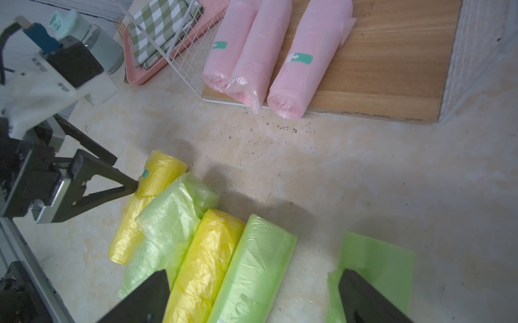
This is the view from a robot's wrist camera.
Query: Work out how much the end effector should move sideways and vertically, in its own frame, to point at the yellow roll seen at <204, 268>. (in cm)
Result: 4.9 cm to the left, 6.5 cm down
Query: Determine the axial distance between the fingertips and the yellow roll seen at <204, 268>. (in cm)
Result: 5.2 cm
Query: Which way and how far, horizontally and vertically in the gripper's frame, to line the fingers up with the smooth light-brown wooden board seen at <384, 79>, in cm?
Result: 13.3 cm to the right, 8.4 cm up
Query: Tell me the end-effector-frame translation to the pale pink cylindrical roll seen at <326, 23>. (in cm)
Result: 7.1 cm to the right, 13.2 cm up, 16.8 cm forward
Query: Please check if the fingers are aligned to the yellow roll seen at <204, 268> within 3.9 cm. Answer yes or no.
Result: No
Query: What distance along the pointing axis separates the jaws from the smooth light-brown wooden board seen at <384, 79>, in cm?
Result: 15.0 cm
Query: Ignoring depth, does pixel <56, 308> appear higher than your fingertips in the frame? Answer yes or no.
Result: No
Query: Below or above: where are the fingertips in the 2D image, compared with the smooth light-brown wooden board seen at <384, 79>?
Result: Below
